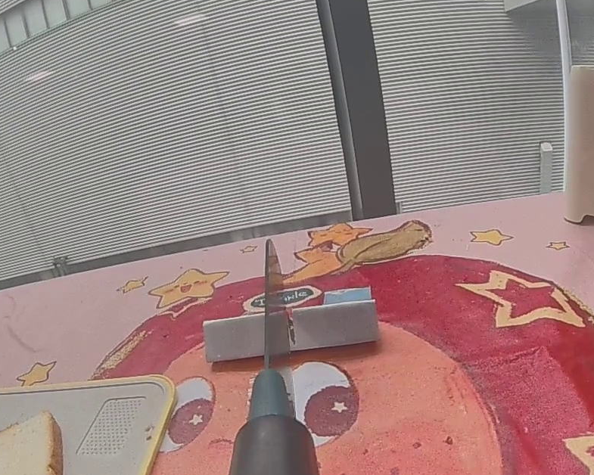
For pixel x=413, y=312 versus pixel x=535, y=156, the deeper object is pixel x=535, y=156.
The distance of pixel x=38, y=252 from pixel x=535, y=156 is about 130.5 cm.
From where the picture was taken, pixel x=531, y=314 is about 24.0 cm away.
